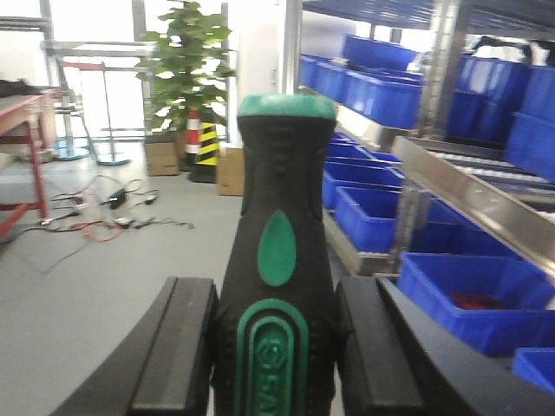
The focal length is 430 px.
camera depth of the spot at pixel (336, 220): 201 centimetres
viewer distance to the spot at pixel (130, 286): 210 centimetres
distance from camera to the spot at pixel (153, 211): 291 centimetres
